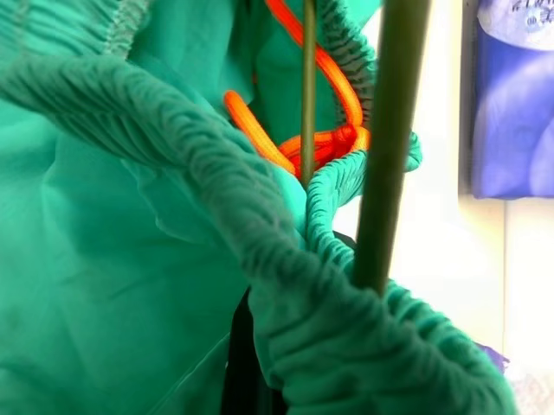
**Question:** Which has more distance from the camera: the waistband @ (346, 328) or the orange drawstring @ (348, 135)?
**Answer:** orange drawstring

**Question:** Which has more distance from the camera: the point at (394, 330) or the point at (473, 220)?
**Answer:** point at (473, 220)

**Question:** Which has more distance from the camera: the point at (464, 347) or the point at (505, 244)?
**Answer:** point at (505, 244)

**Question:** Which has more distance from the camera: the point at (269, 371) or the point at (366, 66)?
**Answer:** point at (366, 66)

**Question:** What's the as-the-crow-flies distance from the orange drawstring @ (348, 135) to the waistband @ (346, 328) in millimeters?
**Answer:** 71

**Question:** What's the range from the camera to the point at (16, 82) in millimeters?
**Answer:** 69

